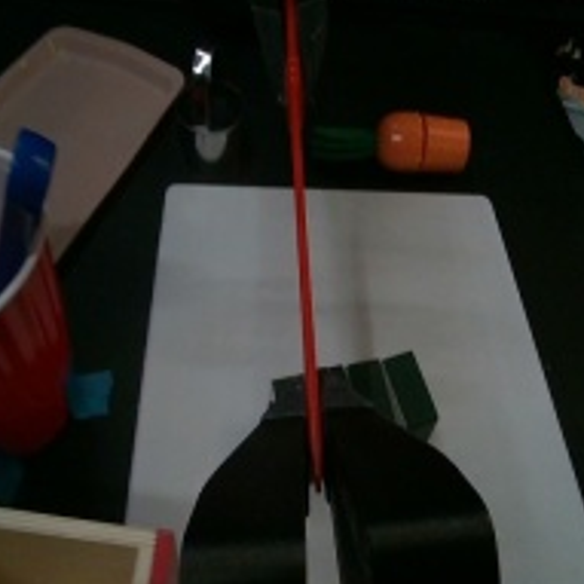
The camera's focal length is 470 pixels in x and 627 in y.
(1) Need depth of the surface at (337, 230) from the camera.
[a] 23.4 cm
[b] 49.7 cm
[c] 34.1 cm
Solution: [c] 34.1 cm
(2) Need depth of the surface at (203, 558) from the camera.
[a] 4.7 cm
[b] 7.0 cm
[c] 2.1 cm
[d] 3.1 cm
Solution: [b] 7.0 cm
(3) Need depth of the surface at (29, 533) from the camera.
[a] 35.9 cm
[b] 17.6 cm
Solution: [b] 17.6 cm
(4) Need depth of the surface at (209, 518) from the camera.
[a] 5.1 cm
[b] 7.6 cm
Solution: [b] 7.6 cm
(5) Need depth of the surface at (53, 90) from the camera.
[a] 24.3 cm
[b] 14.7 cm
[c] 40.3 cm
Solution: [c] 40.3 cm
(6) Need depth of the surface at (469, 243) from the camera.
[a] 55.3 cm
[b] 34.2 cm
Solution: [b] 34.2 cm
